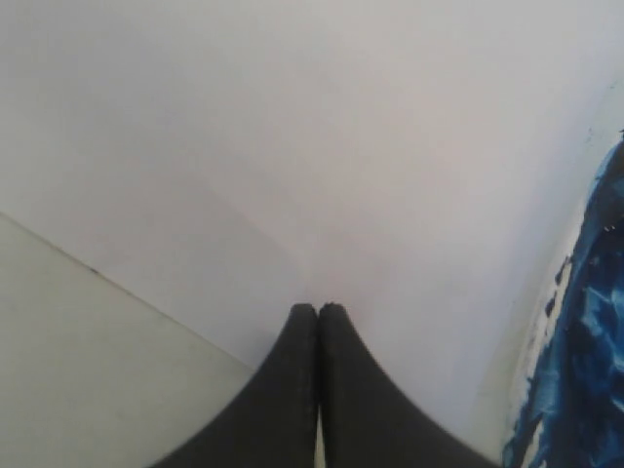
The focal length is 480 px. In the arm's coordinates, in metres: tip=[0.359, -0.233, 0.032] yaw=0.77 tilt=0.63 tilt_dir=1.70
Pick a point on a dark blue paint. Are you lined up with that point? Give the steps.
Dark blue paint: at (585, 352)
Where the gripper would land, going straight down: (301, 335)
Offset right in the image ≈ 0.100 m
Offset up in the image ≈ -0.009 m
Image right, in the arm's axes = (cos(yaw), sin(yaw)) = (cos(0.77), sin(0.77)) = (0.718, 0.696)
Image up, in the arm's axes = (-sin(yaw), cos(yaw)) = (-0.696, 0.718)
Move = offset right * image right + offset up * image up = 0.100 * (0.718, 0.696) + (-0.009) * (-0.696, 0.718) = (0.078, 0.063) m
Goal = tip + move = (0.359, -0.233) + (0.078, 0.063) = (0.437, -0.170) m
Length of the move = sqrt(0.078^2 + 0.063^2) = 0.100 m
Lined up (within 0.02 m)? 0.100 >= 0.02, so no
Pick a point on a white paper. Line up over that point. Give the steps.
White paper: at (341, 146)
Where the gripper would land, going straight down: (301, 335)
Offset right in the image ≈ 0.013 m
Offset up in the image ≈ 0.055 m
Image right, in the arm's axes = (cos(yaw), sin(yaw)) = (cos(0.77), sin(0.77)) = (0.718, 0.696)
Image up, in the arm's axes = (-sin(yaw), cos(yaw)) = (-0.696, 0.718)
Move = offset right * image right + offset up * image up = 0.013 * (0.718, 0.696) + 0.055 * (-0.696, 0.718) = (-0.029, 0.049) m
Goal = tip + move = (0.359, -0.233) + (-0.029, 0.049) = (0.330, -0.184) m
Length of the move = sqrt((-0.029)^2 + 0.049^2) = 0.057 m
Lined up before moving (within 0.02 m)? 0.057 >= 0.02, so no
